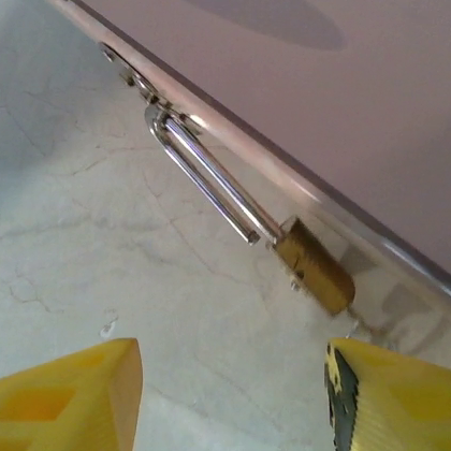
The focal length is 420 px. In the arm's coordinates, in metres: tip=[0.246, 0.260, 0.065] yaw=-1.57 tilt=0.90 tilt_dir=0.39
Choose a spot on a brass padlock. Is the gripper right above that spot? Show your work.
Brass padlock: at (315, 264)
Going straight down, the gripper lands at: (303, 358)
Gap right in the image ≈ 0.014 m
Gap up in the image ≈ 0.024 m
Image right, in the arm's axes = (cos(yaw), sin(yaw)) = (cos(-1.57), sin(-1.57)) = (0.001, -1.000)
Image up, in the arm's axes = (-sin(yaw), cos(yaw)) = (1.000, 0.001)
Move = gap right × image right + gap up × image up = 0.014 × (0.001, -1.000) + 0.024 × (1.000, 0.001) = (0.024, -0.014) m
New position = tip + move = (0.246, 0.260) + (0.024, -0.014) = (0.270, 0.246) m
Length of the move = √(0.024² + (-0.014)²) = 0.028 m
Lined up (within 0.02 m)? 0.028 ≥ 0.02, so no
